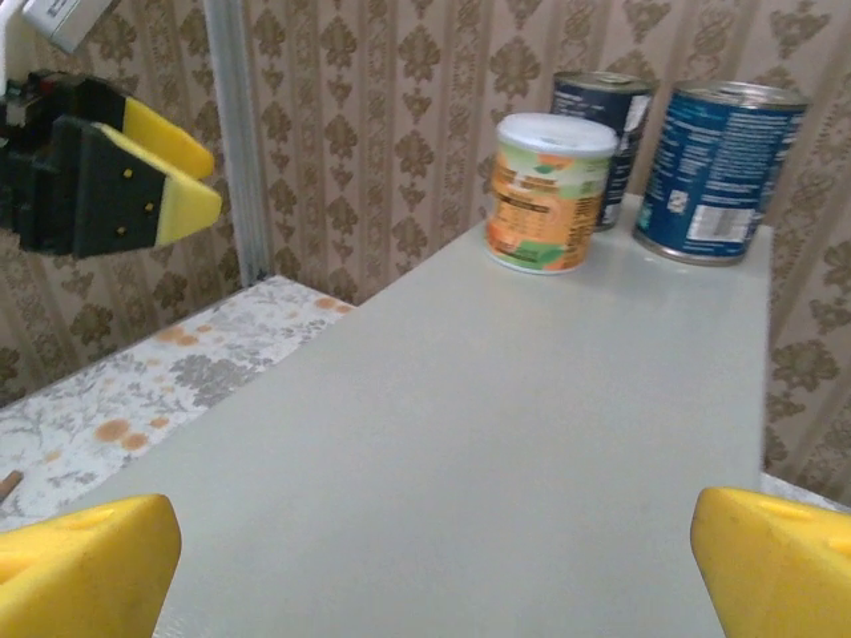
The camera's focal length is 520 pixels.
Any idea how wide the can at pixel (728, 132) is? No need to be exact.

0.08 m

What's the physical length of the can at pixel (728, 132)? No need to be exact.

0.12 m

